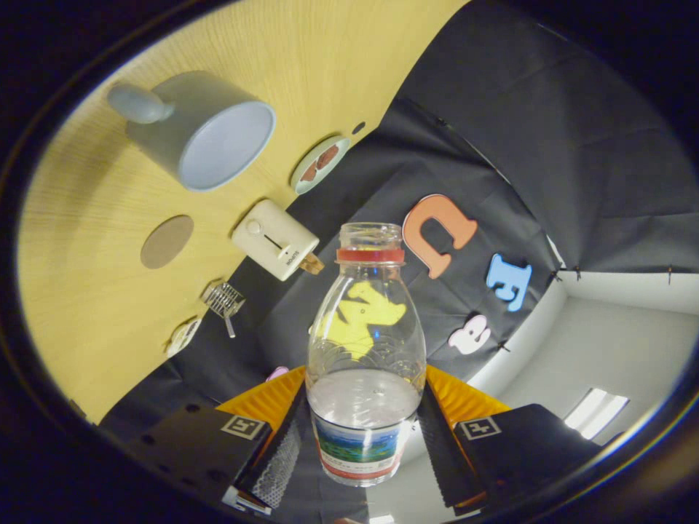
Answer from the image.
how far away is the small cream toaster seen at column 275, row 239 from the camera in this shot

0.457 m.

which one closer to camera, the grey mug seen at column 201, row 131 or the round brown coaster seen at column 167, row 241?

The grey mug.

Depth reading at the spot at pixel column 504, row 330?

1.106 m.

How far does the camera sit from the spot at pixel column 410, row 337?

0.098 m.

What's the distance between the round brown coaster seen at column 167, row 241 and the grey mug seen at column 201, row 131?

0.279 m.

